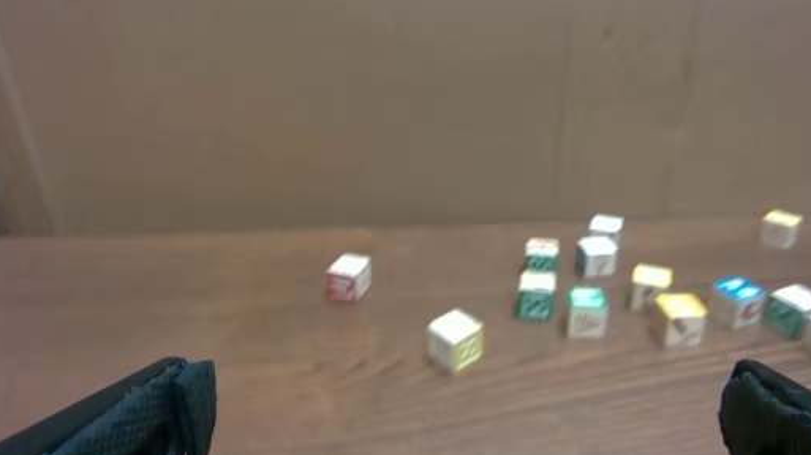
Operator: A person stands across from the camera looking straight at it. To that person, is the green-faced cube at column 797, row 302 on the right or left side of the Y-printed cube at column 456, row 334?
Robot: Left.
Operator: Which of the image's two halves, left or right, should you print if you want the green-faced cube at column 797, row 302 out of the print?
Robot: Left.
